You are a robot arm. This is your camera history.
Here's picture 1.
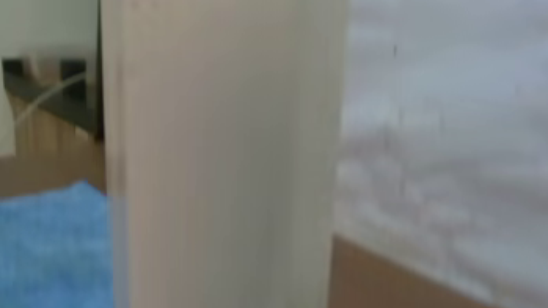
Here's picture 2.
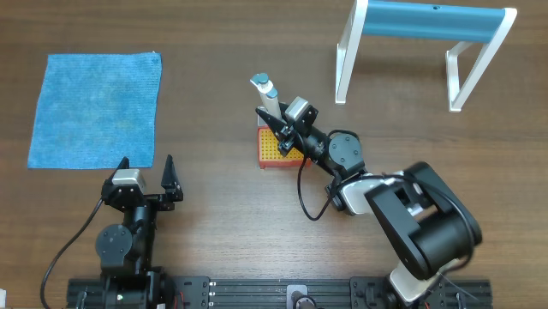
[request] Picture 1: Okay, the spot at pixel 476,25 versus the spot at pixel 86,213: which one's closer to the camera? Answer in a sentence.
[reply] When the spot at pixel 476,25 and the spot at pixel 86,213 are compared by distance to the camera, the closer is the spot at pixel 476,25.
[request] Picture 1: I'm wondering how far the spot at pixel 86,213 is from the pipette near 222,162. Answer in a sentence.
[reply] Measured point to point, the pipette near 222,162 and the spot at pixel 86,213 are 605 mm apart.
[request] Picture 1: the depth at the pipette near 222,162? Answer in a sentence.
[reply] The z-distance from the camera to the pipette near 222,162 is 53 mm.
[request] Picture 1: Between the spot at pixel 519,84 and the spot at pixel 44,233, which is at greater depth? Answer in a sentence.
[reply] Comparing the spot at pixel 44,233 and the spot at pixel 519,84, the more distant object is the spot at pixel 44,233.
